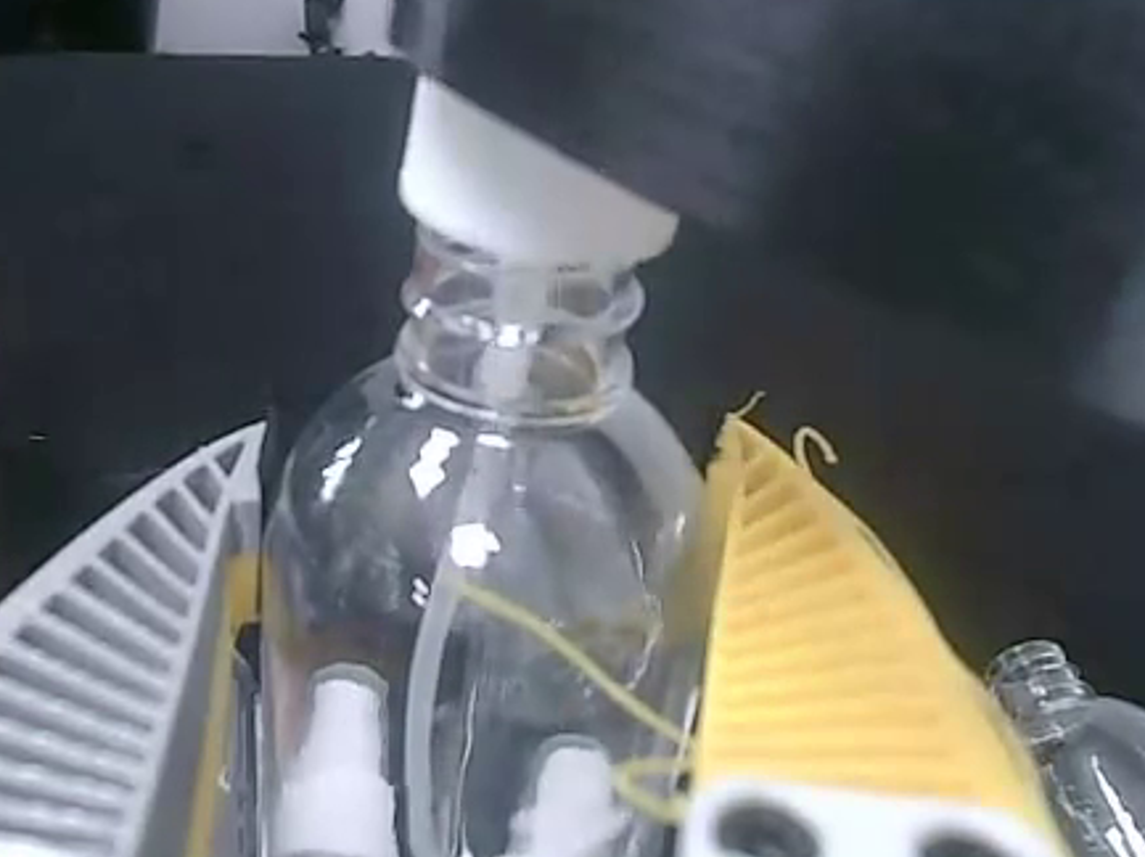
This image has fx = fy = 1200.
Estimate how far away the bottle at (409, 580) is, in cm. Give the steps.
Actual size ≈ 3.7 cm
Edge pixels: (265, 580), (667, 580)
Size in pixels = 667 - 265 = 402 px
Distance from the camera = focal length * actual size / size in pixels = 1200 * 3.7 / 402 = 11.0 cm
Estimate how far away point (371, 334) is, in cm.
39.4
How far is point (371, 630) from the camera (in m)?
0.106
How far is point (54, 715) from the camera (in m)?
0.086
